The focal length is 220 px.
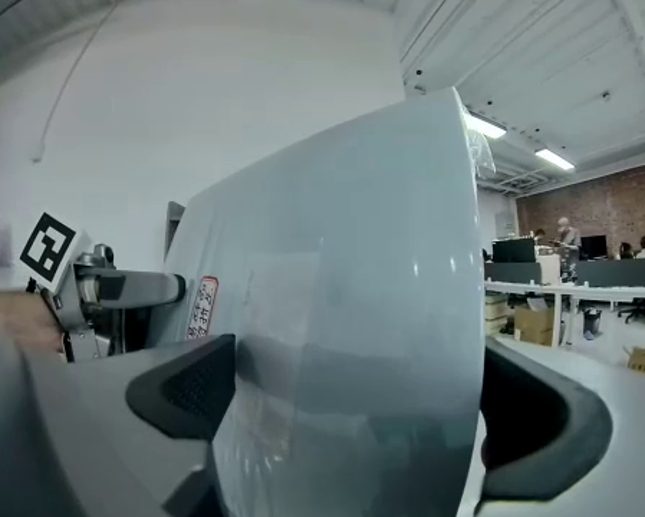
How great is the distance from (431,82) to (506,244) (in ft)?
6.692

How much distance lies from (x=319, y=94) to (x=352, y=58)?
0.344 meters

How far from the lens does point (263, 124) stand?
796 millimetres

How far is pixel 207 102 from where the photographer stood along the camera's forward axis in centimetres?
74.6

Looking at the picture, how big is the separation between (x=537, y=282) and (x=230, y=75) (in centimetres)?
299.3

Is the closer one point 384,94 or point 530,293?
point 384,94

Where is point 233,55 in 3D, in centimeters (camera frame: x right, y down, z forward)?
(-46.0, -92.9, 75.5)

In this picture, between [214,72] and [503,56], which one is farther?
[503,56]

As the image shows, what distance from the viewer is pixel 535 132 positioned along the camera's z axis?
185.8 centimetres

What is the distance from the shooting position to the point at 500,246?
83.89 inches

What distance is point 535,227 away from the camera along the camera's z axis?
3496mm

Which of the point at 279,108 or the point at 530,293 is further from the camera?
the point at 530,293

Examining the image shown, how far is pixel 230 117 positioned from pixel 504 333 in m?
3.526

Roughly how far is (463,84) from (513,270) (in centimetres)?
211.3

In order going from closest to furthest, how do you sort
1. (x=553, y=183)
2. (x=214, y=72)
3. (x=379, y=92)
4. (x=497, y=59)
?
(x=214, y=72) < (x=379, y=92) < (x=497, y=59) < (x=553, y=183)

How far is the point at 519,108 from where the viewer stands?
1.533 meters

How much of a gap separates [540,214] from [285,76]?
5588 mm

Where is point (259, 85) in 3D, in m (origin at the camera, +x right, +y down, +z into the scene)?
(-0.306, -0.748, 0.787)

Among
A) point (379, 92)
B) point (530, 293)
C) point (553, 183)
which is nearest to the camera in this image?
point (379, 92)

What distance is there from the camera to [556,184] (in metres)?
2.825

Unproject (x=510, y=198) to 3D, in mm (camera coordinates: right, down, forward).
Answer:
(4533, -1382, 3965)

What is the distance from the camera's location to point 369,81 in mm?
875

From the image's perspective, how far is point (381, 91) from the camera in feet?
2.899
